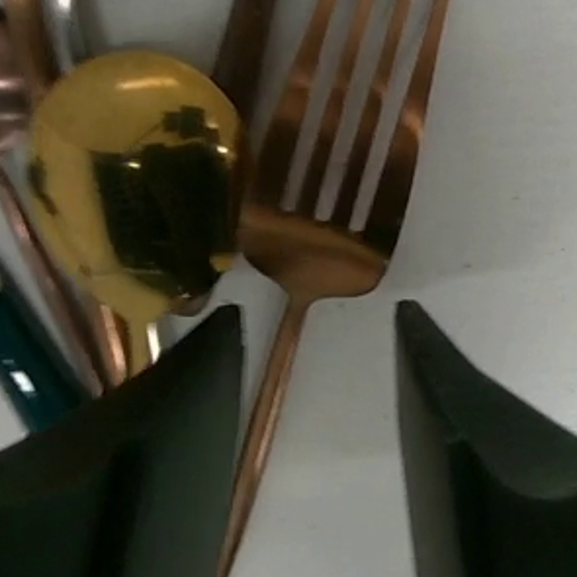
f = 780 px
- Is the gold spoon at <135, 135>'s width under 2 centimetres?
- No
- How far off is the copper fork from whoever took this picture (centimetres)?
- 13.2 centimetres
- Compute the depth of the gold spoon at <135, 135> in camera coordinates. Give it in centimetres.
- 12.4 centimetres
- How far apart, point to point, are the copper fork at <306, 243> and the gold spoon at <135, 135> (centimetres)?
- 3.3 centimetres
